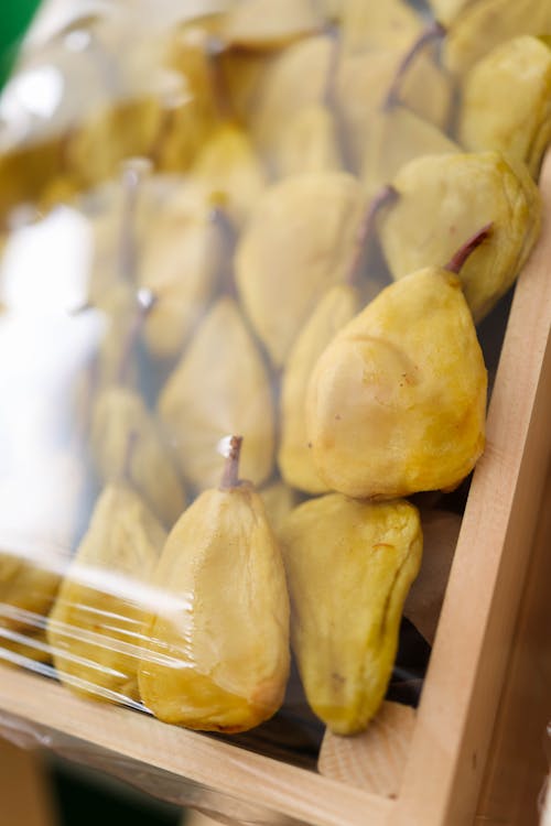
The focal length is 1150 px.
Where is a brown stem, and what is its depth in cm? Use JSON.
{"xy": [130, 218], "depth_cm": 46.1}
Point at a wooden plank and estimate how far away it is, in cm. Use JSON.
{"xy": [371, 752], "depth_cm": 33.1}
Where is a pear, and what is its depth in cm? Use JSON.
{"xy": [218, 615], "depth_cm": 34.3}
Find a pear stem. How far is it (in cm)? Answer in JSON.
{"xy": [369, 228], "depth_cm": 38.2}
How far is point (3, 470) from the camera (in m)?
0.431
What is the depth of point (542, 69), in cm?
37.6
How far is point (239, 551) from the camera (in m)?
0.345
